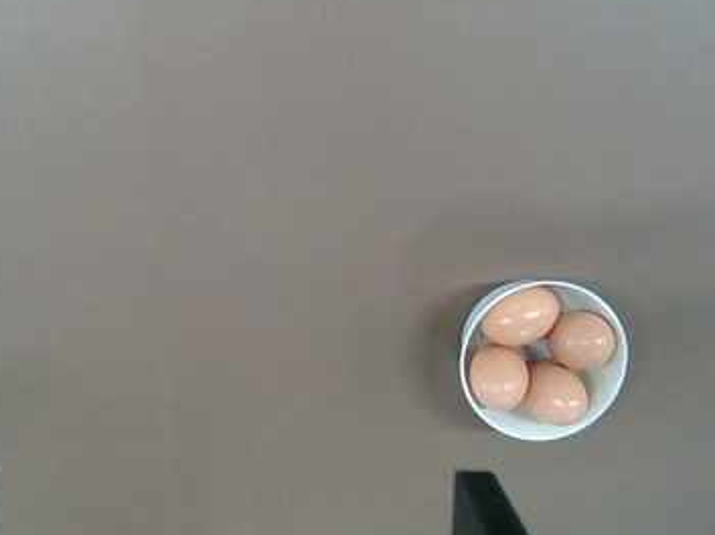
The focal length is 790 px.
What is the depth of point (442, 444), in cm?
61.0
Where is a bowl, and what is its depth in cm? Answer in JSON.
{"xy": [604, 381], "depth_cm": 57.1}
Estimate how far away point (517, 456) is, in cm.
61.2
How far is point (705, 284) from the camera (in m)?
0.588
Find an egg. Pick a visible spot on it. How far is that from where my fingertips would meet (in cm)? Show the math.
Where the fingertips would meet: pixel (231, 487), depth ≈ 16.4 cm
Egg: pixel (527, 315), depth ≈ 55.1 cm
Ahead = object depth - fingertip depth = 55.1 - 16.4 = 38.7 cm
Right of the fingertips ≈ 18.3 cm
Down from the fingertips ≈ 2.0 cm
Distance = sqrt(ahead^2 + right^2 + down^2) = sqrt(38.7^2 + 18.3^2 + 2.0^2) = 42.9 cm
